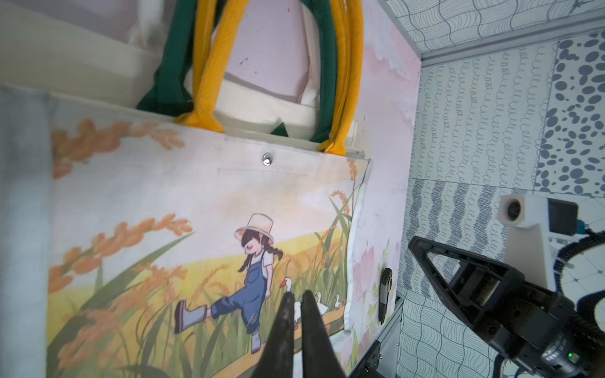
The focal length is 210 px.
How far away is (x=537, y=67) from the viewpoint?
1.633ft

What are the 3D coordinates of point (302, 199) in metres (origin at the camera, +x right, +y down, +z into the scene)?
(0.004, 0.017, 0.237)

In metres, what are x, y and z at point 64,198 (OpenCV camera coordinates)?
(-0.112, 0.007, 0.102)

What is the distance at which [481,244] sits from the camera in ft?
1.90

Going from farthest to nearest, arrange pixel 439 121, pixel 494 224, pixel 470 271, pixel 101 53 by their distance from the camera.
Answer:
pixel 439 121 → pixel 494 224 → pixel 470 271 → pixel 101 53

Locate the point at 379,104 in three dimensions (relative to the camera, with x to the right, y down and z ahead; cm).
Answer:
(16.2, -14.7, 42.4)

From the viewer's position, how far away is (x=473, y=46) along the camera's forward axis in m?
0.55

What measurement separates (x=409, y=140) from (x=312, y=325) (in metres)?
0.61

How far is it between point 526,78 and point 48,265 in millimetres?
829

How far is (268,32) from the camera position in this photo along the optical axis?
0.693 ft

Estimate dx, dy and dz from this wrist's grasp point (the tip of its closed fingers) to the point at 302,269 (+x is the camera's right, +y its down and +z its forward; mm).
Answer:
(5, 46, 160)

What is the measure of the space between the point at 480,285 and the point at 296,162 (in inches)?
8.41

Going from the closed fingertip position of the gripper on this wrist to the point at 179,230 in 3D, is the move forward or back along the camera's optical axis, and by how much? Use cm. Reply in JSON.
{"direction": "forward", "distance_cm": 4.7}

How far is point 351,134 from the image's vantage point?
35.5cm

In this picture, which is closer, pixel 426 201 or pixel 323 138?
pixel 323 138

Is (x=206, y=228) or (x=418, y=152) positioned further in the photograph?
(x=418, y=152)

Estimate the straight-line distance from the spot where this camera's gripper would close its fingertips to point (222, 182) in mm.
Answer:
100

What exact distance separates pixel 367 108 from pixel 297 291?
0.31m

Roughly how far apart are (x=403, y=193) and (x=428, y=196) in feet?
0.43

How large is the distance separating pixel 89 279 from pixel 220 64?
13.6 cm

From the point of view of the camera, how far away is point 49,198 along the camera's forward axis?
3.86 inches

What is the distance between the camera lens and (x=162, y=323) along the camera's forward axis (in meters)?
0.15

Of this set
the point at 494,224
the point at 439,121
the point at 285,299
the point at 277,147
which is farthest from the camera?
the point at 439,121

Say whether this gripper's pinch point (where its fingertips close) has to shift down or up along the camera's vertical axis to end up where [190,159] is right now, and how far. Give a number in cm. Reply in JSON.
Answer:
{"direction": "up", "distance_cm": 6.5}

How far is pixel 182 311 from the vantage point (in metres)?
0.16

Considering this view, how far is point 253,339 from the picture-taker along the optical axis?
0.22 meters

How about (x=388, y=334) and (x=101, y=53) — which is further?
(x=388, y=334)
